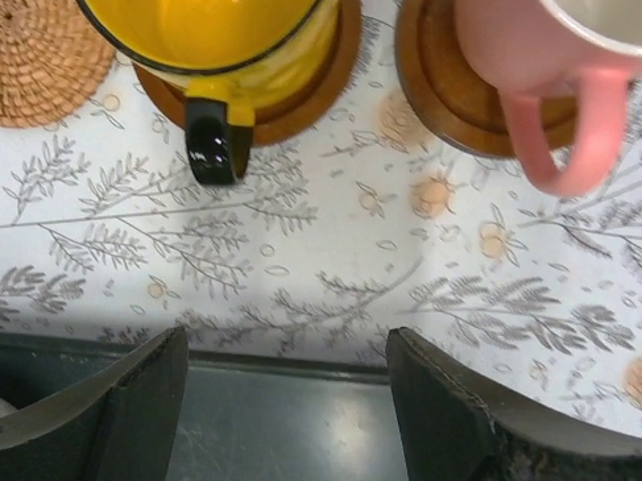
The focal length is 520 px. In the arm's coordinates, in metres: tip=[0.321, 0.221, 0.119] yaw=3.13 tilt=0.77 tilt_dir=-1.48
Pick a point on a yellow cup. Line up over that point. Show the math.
Yellow cup: pixel (206, 0)
Going straight down, the gripper lands at: (311, 289)
Offset right in the image ≈ -0.049 m
Offset up in the image ≈ 0.135 m
Image right, in the arm's axes = (cos(yaw), sin(yaw)) = (cos(3.13), sin(3.13)) = (-1.000, 0.012)
Image up, in the arm's axes = (-sin(yaw), cos(yaw)) = (-0.012, -1.000)
Move = offset right · image right + offset up · image up = -0.049 · (-1.000, 0.012) + 0.135 · (-0.012, -1.000) = (0.047, -0.136) m
Target = tip + move = (0.321, 0.221) + (0.047, -0.136) = (0.368, 0.085) m
Distance to move = √(0.047² + (-0.136)²) = 0.144 m
Lined up before the move (within 0.02 m)? 0.144 ≥ 0.02, so no
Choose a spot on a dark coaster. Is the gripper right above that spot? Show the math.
Dark coaster: pixel (305, 92)
Going straight down, the gripper lands at: (311, 289)
Offset right in the image ≈ -0.002 m
Offset up in the image ≈ 0.093 m
Image right, in the arm's axes = (cos(yaw), sin(yaw)) = (cos(3.13), sin(3.13)) = (-1.000, 0.012)
Image up, in the arm's axes = (-sin(yaw), cos(yaw)) = (-0.012, -1.000)
Move = offset right · image right + offset up · image up = -0.002 · (-1.000, 0.012) + 0.093 · (-0.012, -1.000) = (0.001, -0.093) m
Target = tip + move = (0.321, 0.221) + (0.001, -0.093) = (0.322, 0.128) m
Distance to move = √(0.001² + (-0.093)²) = 0.093 m
Lined up (within 0.02 m)? 0.093 ≥ 0.02, so no
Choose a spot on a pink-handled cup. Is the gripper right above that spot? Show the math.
Pink-handled cup: pixel (549, 20)
Going straight down, the gripper lands at: (311, 289)
Offset right in the image ≈ 0.070 m
Offset up in the image ≈ 0.088 m
Image right, in the arm's axes = (cos(yaw), sin(yaw)) = (cos(3.13), sin(3.13)) = (-1.000, 0.012)
Image up, in the arm's axes = (-sin(yaw), cos(yaw)) = (-0.012, -1.000)
Move = offset right · image right + offset up · image up = 0.070 · (-1.000, 0.012) + 0.088 · (-0.012, -1.000) = (-0.071, -0.087) m
Target = tip + move = (0.321, 0.221) + (-0.071, -0.087) = (0.250, 0.134) m
Distance to move = √((-0.071)² + (-0.087)²) = 0.112 m
Lined up (within 0.02 m)? 0.112 ≥ 0.02, so no
